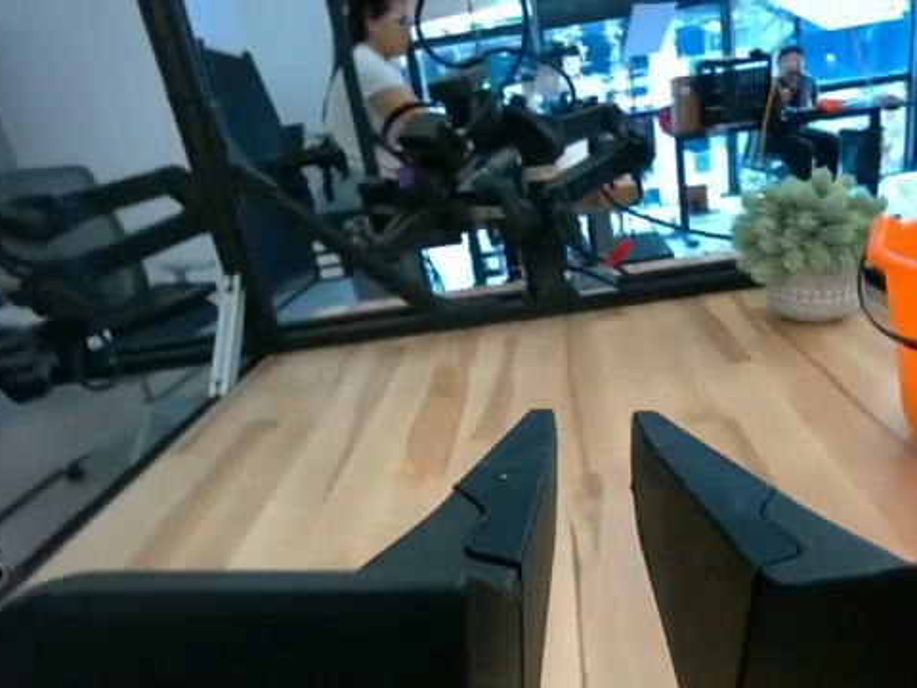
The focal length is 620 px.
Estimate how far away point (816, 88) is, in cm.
442.1
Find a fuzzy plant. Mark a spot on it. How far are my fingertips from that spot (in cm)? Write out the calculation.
Where the fingertips would meet: at (610, 446), depth ≈ 10.9 cm
Fuzzy plant: at (805, 220), depth ≈ 57.1 cm
Forward = object depth - fingertip depth = 57.1 - 10.9 = 46.2 cm
Right of the fingertips ≈ 22.5 cm
Down from the fingertips ≈ -12.9 cm
Straight-line distance = √(forward² + right² + down²) = √(46.2² + 22.5² + (-12.9)²) = 53.0 cm
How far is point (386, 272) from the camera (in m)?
0.731
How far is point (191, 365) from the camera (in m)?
0.782
